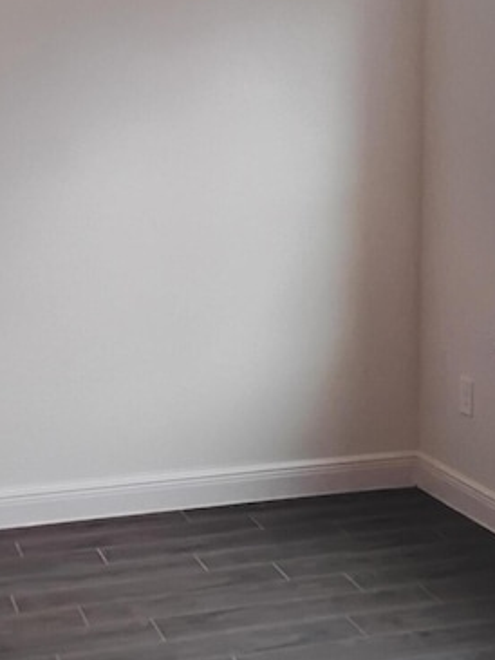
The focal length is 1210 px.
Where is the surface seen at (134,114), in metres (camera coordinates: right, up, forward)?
(-0.36, 0.69, 3.83)

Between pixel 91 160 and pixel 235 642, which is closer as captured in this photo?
pixel 235 642

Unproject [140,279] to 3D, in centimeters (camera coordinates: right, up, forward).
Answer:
(-35, 17, 394)

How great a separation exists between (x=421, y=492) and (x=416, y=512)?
205mm

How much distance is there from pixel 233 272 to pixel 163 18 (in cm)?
86

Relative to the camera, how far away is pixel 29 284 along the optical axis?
381cm

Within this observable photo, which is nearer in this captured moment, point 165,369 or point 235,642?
point 235,642

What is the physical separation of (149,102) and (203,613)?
5.25ft

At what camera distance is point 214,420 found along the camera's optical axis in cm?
413

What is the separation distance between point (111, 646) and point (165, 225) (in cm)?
142

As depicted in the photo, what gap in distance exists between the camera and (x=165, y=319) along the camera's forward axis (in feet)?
13.1

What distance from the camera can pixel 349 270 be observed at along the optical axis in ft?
13.8

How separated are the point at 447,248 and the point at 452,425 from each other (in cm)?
60

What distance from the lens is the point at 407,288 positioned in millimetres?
4288

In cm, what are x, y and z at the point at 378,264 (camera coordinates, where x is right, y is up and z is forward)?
(45, 22, 423)

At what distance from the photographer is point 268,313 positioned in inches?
162

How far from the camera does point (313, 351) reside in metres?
4.20

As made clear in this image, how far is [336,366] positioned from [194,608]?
118cm

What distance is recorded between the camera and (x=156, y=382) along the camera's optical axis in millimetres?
4030

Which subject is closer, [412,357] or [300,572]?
[300,572]

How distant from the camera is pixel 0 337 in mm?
3814
